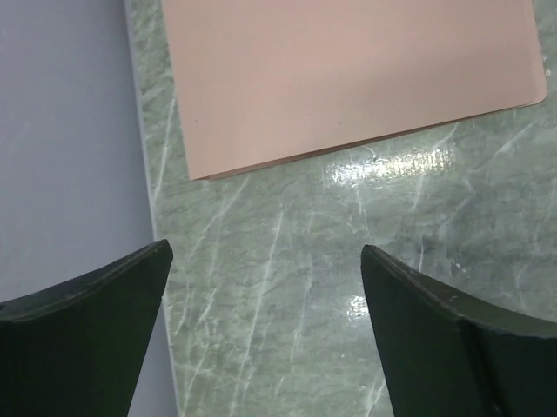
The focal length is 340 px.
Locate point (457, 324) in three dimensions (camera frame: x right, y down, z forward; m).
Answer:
(0.037, 0.024, 0.070)

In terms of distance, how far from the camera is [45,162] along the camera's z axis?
270mm

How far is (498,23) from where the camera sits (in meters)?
0.20

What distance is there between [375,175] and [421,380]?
16.2cm

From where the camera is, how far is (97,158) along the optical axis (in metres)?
0.31

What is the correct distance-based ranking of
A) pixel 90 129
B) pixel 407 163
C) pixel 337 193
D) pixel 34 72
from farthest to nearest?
pixel 90 129, pixel 34 72, pixel 337 193, pixel 407 163

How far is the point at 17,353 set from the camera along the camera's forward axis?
6.4 centimetres

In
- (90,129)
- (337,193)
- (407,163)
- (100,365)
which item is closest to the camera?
(100,365)

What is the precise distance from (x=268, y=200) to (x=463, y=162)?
13.6 cm

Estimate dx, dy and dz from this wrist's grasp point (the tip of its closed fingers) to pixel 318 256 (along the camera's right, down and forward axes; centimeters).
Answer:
(3.6, 1.6, 10.2)

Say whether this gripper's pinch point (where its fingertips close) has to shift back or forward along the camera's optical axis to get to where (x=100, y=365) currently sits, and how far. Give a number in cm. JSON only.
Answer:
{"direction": "back", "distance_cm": 5.7}

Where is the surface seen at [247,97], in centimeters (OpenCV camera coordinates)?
(-2.2, -8.3, 25.0)

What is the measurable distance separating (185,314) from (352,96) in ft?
0.76

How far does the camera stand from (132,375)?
0.372 ft

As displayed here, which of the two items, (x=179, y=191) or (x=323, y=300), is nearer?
(x=323, y=300)

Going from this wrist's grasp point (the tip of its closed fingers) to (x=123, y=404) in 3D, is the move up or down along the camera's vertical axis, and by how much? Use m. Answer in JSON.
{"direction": "down", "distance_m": 0.044}

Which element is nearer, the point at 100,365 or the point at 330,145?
the point at 100,365

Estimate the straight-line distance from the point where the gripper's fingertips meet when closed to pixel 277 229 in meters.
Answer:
0.12

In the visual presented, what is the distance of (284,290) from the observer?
0.870 ft

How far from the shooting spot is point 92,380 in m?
0.09

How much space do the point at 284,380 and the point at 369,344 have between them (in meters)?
0.08

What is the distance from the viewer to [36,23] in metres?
0.28

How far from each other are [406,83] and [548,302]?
15.5 cm

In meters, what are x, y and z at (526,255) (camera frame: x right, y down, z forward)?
(0.145, 0.026, 0.196)

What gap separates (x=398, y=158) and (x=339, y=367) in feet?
0.51

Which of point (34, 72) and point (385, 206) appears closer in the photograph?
point (385, 206)

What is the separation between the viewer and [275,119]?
0.24 meters
